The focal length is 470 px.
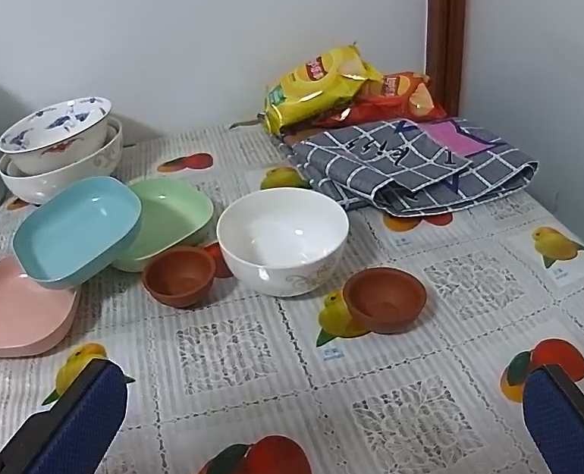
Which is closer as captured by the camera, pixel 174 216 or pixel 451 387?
pixel 451 387

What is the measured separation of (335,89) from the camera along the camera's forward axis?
648 millimetres

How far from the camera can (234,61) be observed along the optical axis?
73.5cm

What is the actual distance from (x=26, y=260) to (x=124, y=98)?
1.223 ft

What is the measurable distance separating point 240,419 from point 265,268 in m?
0.12

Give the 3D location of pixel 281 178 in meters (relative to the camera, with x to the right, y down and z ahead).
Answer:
(-0.014, -0.075, 0.599)

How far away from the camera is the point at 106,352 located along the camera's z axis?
1.270 feet

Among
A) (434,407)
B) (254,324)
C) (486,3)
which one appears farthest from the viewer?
(486,3)

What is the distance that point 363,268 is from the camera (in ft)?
1.51

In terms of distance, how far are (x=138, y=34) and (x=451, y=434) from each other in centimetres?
68.3

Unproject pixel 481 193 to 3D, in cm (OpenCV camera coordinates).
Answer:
(22.3, -5.1, 51.8)

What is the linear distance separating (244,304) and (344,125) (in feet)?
1.22

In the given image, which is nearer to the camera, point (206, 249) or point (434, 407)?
point (434, 407)

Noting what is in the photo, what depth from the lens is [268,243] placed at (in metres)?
0.47

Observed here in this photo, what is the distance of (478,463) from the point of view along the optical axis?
11.15 inches

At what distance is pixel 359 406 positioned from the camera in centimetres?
33.5

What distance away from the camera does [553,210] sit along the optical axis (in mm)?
653

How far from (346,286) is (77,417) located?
329 millimetres

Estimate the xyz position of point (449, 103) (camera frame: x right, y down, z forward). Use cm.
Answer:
(30.4, -26.0, 84.9)

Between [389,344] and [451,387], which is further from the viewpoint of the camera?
[389,344]

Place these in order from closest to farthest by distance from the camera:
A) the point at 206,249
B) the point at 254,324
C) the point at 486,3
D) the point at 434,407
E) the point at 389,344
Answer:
the point at 434,407
the point at 389,344
the point at 254,324
the point at 206,249
the point at 486,3

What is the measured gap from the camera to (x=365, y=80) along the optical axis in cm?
63.6

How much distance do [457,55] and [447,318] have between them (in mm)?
595
